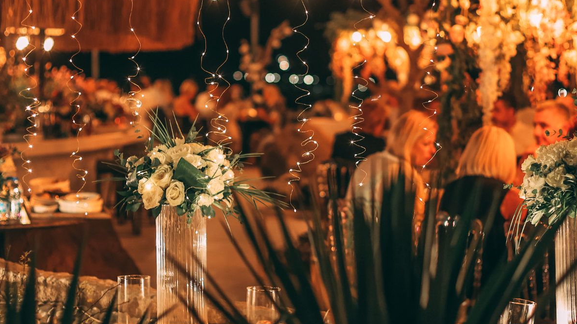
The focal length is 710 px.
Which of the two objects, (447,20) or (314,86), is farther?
(314,86)

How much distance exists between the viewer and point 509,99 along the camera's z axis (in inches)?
207

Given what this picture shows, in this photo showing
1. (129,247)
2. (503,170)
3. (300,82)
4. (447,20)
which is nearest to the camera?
(503,170)

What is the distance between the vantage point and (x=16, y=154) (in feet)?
16.0

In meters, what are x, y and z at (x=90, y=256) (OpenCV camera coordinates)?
(-1.24, 0.59, 4.52)

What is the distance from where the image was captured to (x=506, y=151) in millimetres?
3505

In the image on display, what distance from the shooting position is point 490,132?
11.6 feet

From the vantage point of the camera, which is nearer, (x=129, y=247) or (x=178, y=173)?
(x=178, y=173)

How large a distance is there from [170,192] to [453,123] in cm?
302

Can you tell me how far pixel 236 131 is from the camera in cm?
977

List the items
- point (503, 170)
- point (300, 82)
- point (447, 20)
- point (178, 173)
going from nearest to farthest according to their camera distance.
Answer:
point (178, 173) → point (503, 170) → point (447, 20) → point (300, 82)

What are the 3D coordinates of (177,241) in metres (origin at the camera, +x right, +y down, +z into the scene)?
(-0.36, 0.26, 2.35)

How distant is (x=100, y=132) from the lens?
7.89 meters

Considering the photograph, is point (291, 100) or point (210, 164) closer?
point (210, 164)

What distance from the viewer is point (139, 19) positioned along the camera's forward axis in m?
4.60

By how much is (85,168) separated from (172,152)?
5.20 meters

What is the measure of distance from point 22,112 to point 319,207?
6809 millimetres

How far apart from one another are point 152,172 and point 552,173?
127 centimetres

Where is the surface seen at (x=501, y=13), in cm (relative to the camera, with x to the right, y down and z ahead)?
(148, -104, 484)

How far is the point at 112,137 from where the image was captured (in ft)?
24.8

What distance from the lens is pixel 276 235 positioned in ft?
22.3

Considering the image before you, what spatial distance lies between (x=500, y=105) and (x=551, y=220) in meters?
3.19

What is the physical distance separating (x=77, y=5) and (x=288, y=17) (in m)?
20.3
